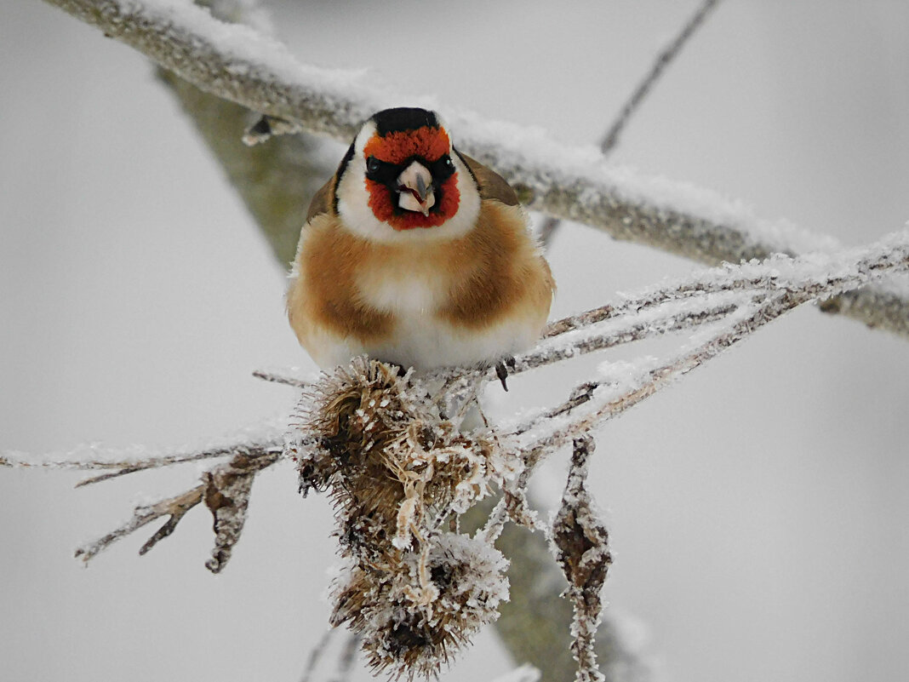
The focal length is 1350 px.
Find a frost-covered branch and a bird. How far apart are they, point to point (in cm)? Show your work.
Frost-covered branch: pixel (214, 495), depth ≈ 30.2 cm
Bird: pixel (417, 255), depth ≈ 34.3 cm
Difference in the image plane ≈ 7.2 cm
Depth difference = 34.3 - 30.2 = 4.1 cm
Distance = √(difference in the image plane² + depth difference²) = √(7.2² + 4.1²) = 8.3 cm
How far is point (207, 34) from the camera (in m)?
0.400
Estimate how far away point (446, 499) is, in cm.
28.2
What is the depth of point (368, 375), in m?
0.296
